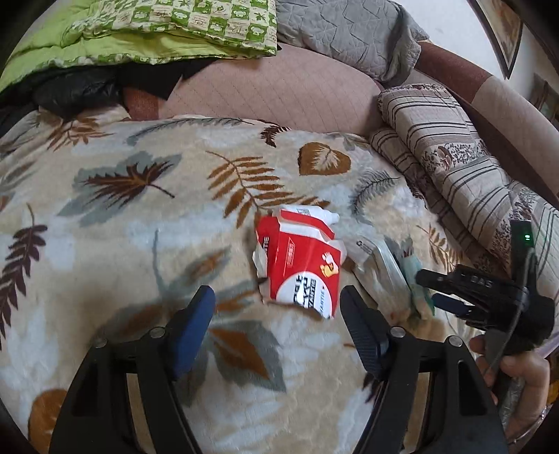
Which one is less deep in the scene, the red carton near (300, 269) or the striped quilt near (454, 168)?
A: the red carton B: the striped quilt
A
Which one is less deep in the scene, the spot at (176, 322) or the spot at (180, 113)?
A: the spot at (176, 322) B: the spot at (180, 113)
A
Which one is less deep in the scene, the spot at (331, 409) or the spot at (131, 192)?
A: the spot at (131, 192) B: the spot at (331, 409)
B
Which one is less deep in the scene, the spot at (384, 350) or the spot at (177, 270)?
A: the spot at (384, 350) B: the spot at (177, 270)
A
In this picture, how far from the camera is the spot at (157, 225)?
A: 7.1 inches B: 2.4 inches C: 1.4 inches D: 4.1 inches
A
